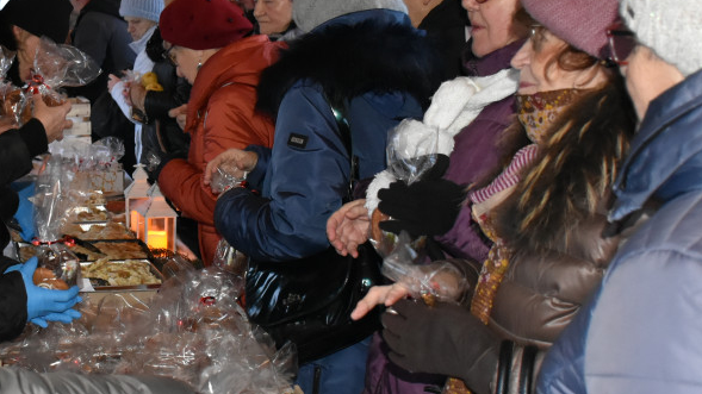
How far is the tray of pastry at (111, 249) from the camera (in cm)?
366.8
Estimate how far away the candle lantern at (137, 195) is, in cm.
435.2
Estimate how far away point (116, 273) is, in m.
3.30
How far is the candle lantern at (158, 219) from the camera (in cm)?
406.2
